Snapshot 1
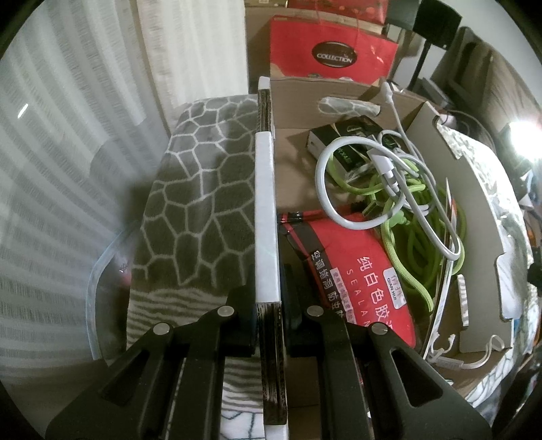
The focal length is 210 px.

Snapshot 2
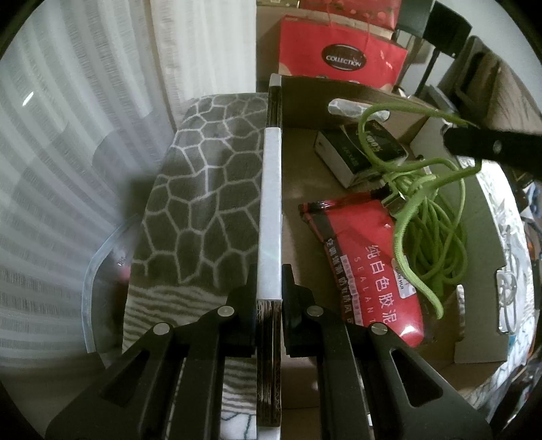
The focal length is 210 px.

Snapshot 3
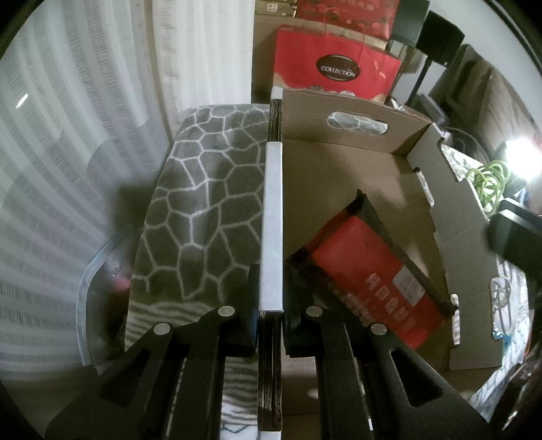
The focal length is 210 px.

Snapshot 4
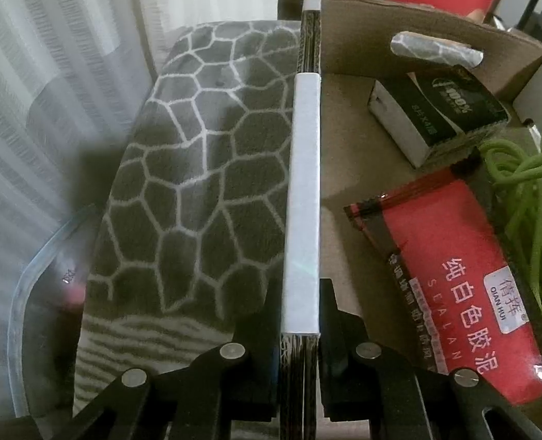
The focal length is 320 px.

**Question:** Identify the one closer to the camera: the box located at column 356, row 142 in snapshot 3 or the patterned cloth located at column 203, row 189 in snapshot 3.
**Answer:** The patterned cloth.

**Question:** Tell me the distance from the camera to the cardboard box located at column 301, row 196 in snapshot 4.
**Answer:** 8.9 cm.

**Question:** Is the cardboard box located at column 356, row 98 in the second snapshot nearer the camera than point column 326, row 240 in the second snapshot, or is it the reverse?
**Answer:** Point column 326, row 240 in the second snapshot.

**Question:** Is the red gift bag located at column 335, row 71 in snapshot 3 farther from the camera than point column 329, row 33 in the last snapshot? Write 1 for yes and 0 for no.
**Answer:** 1

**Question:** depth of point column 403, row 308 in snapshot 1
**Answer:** 8.4 cm.

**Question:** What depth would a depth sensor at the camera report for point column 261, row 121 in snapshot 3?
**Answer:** 22.1 cm.

